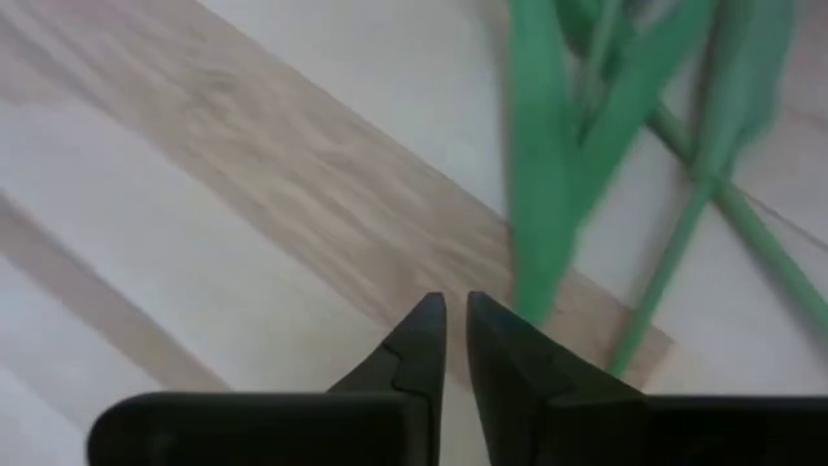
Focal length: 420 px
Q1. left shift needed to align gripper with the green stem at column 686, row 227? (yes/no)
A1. no

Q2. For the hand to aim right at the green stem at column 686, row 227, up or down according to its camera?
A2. up

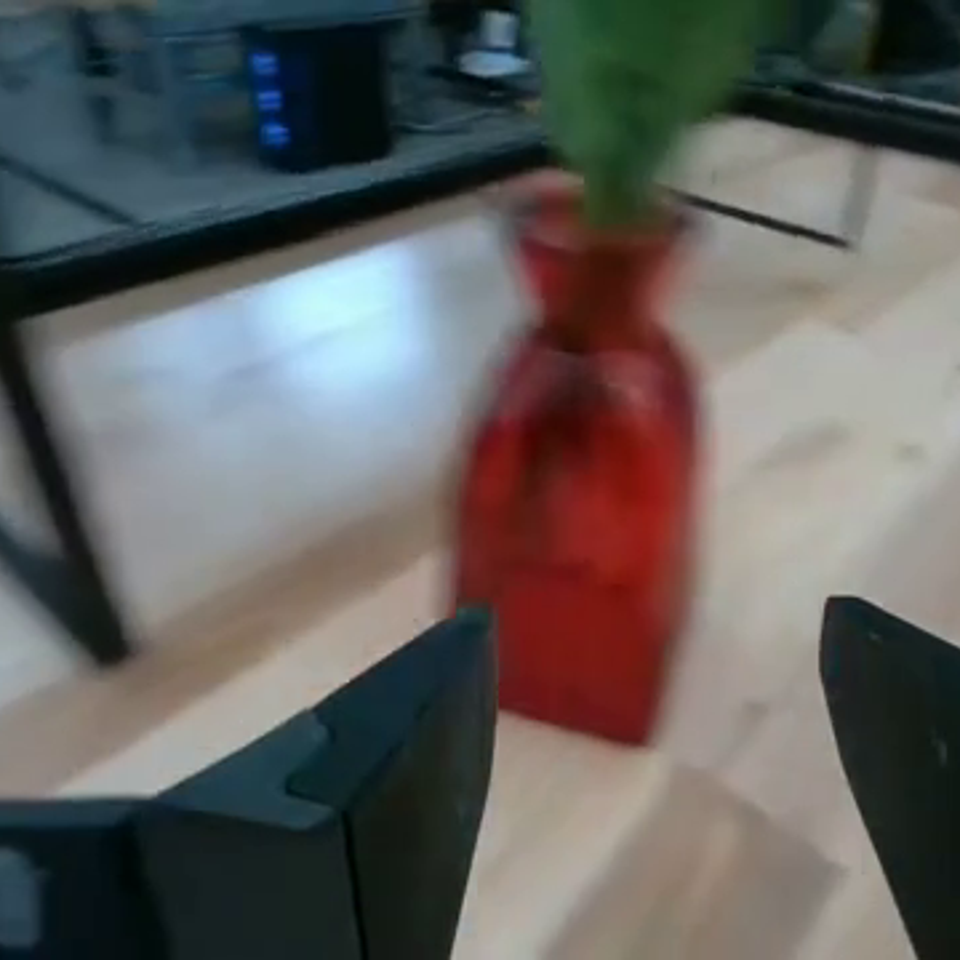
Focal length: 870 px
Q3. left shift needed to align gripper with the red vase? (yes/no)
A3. yes

